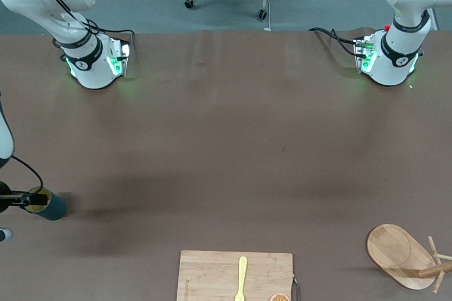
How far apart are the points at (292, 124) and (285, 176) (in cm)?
20.0
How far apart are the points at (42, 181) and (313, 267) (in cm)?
90.4
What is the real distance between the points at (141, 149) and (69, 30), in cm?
40.2
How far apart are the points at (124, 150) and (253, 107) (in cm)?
46.2
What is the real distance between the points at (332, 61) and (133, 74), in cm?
73.2
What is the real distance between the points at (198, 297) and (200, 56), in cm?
86.4
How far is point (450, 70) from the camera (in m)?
1.301
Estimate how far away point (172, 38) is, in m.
1.368
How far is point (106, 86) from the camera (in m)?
1.294
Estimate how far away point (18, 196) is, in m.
0.797
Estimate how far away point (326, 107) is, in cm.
126.0
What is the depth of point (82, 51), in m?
1.144
